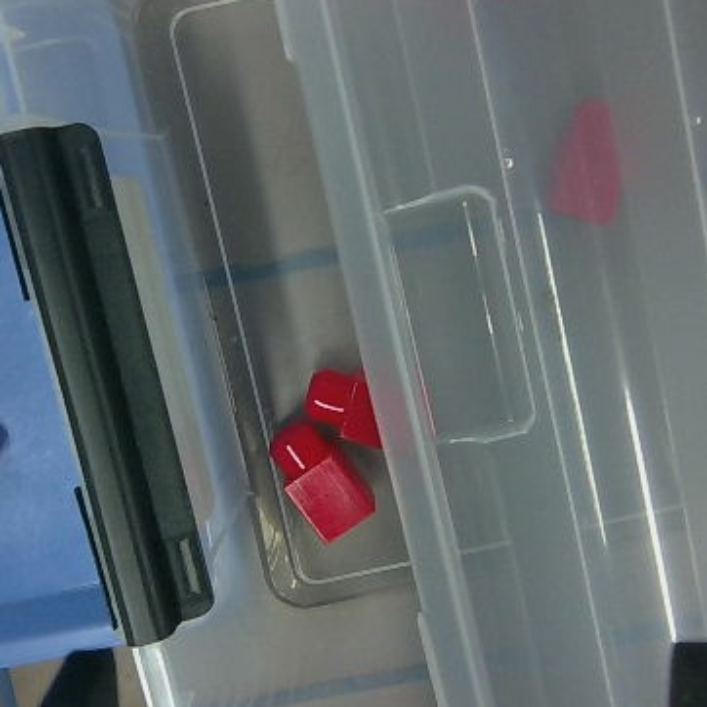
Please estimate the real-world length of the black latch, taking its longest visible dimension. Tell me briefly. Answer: Somewhere around 16.9 cm.
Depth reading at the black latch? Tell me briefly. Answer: Its depth is about 29.1 cm.
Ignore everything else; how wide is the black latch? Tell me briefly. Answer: Just about 3.1 cm.
